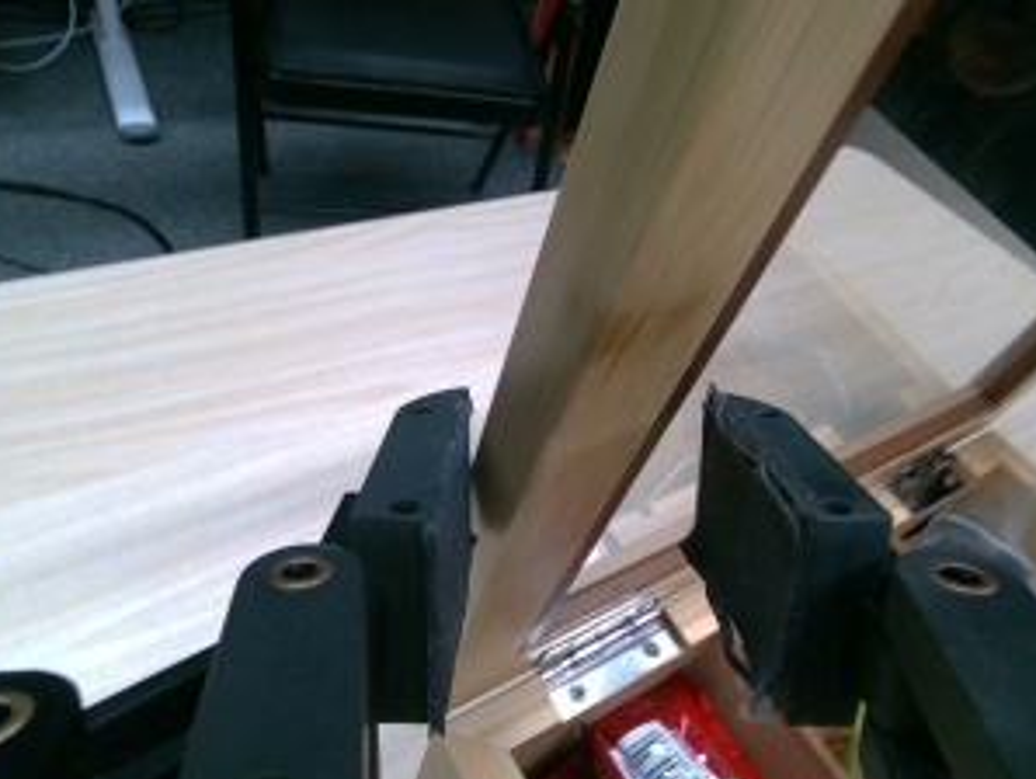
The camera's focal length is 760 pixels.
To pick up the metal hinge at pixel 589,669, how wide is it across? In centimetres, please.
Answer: Probably around 1.6cm.
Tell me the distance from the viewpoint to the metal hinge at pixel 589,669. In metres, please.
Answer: Estimated at 0.180m.
